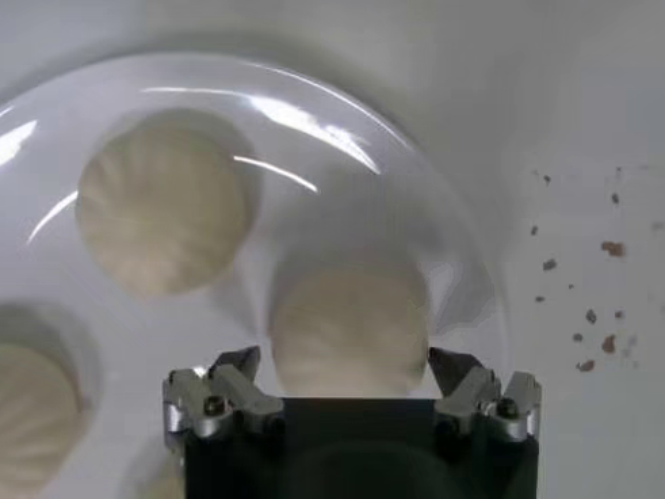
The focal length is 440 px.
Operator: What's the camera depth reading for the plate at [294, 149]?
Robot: About 22.4 centimeters
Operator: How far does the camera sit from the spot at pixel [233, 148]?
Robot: About 22.3 centimeters
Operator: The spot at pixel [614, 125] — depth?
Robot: About 25.2 centimeters
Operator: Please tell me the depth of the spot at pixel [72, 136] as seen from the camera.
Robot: About 21.1 centimeters
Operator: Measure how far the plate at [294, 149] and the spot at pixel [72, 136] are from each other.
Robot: About 10.7 centimeters
